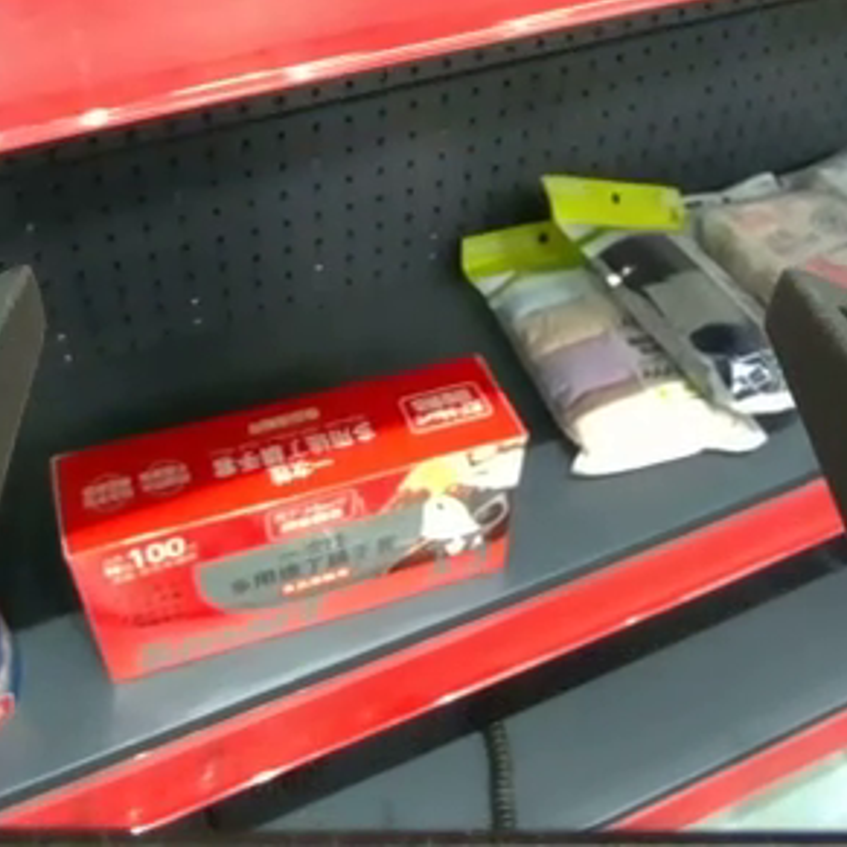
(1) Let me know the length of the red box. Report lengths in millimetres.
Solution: About 235mm, I think.
